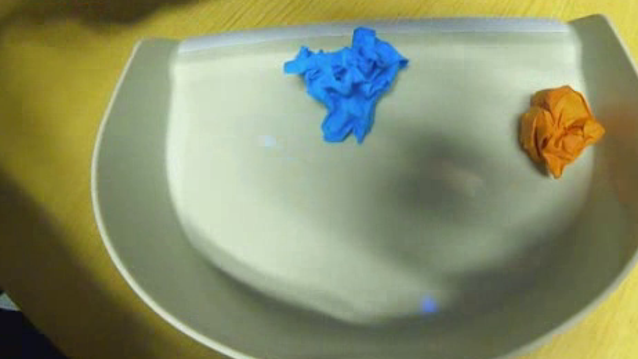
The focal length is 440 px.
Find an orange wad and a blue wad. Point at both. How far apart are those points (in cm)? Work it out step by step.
Orange wad: pixel (561, 127), depth ≈ 16.2 cm
Blue wad: pixel (348, 80), depth ≈ 17.4 cm
Difference in the image plane ≈ 8.6 cm
Depth difference = 17.4 - 16.2 = 1.2 cm
Total distance = sqrt(difference in the image plane^2 + depth difference^2) = sqrt(8.6^2 + 1.2^2) = 8.7 cm
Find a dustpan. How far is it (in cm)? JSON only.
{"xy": [376, 202], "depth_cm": 16.9}
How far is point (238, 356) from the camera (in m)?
0.111
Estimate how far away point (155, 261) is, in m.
0.134
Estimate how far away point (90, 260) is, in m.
0.188
